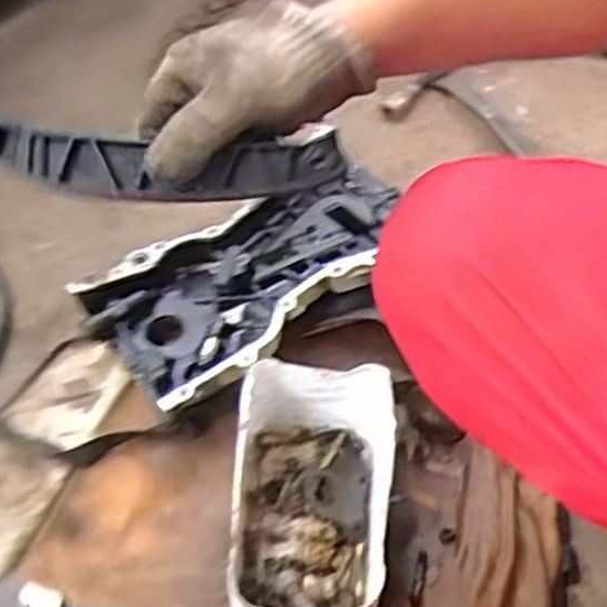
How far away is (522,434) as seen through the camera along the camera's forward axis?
0.421 meters

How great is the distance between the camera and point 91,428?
0.737 meters

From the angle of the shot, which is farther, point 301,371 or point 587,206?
point 301,371

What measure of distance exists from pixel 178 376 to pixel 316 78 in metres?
0.387

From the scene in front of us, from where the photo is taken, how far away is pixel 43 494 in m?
0.684

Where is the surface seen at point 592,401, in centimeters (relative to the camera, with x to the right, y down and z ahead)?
(14.7, 5.0, 39.3)

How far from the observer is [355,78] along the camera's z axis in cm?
44.1

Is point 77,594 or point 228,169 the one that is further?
point 77,594

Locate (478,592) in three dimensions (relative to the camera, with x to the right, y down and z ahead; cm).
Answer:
(14.4, 23.7, 63.3)

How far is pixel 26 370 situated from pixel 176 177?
0.447 metres

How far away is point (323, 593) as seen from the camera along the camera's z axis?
0.623 m

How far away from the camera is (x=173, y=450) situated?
716 millimetres

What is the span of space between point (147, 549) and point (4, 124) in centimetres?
38.7

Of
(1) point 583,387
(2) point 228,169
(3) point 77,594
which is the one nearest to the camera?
(1) point 583,387

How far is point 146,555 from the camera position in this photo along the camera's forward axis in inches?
26.21

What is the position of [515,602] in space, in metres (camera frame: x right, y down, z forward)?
(0.173, 0.245, 0.631)

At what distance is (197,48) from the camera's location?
0.434 metres

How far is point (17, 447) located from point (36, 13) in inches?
30.92

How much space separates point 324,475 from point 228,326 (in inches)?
7.05

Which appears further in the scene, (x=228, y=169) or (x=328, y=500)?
(x=328, y=500)

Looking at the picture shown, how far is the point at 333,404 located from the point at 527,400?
12.71 inches

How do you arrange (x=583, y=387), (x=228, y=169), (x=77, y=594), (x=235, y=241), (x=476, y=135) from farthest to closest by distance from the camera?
(x=476, y=135) → (x=235, y=241) → (x=77, y=594) → (x=228, y=169) → (x=583, y=387)

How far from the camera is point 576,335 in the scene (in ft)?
1.274
